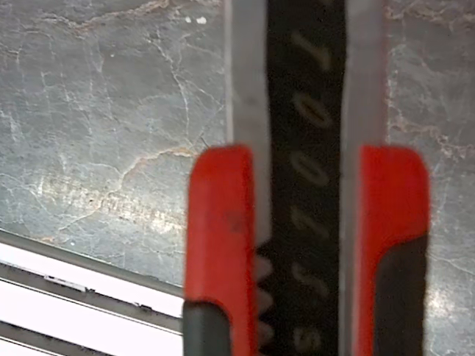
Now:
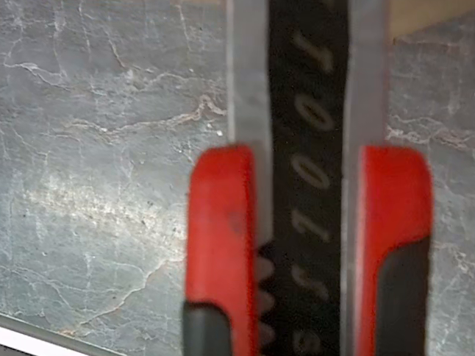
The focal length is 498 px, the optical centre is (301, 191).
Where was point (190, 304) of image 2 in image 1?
on the gripper
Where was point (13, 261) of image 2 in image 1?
out of view
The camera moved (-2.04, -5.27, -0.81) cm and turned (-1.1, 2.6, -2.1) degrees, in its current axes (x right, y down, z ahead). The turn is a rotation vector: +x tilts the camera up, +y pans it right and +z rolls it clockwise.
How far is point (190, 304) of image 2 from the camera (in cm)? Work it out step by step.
Match in image 1: it moves with the camera, so can't triangulate
Depth by eye: about 5.4 cm
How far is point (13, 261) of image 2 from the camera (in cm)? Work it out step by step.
Match in image 1: out of view, so can't triangulate
Depth by eye: about 23.9 cm
